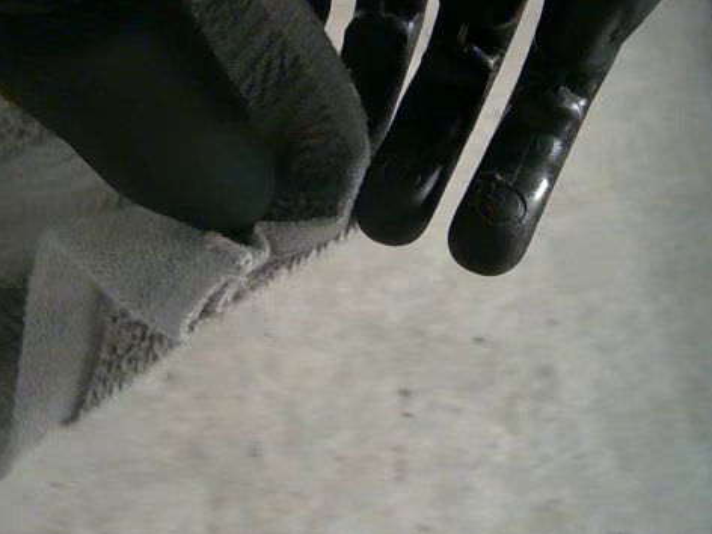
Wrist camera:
Depth estimate for point (279, 421), please.
61.2 centimetres

Which sits further from the lens, point (222, 478) or point (620, 451)?
Point (620, 451)

What's the camera's distance to point (282, 507)?
60.0 centimetres

Let me know the depth of point (708, 217).
123.2 centimetres

Would you say point (275, 306) sits under 120 centimetres away from the camera? Reply YES or NO.
YES

Give an estimate of the distance between point (708, 217) and point (537, 279).
55.7 centimetres

What is the Euclidean distance between point (222, 478) and point (282, 507)?
7.4 centimetres

Find the distance between point (537, 279) and the camera.
90.0 centimetres

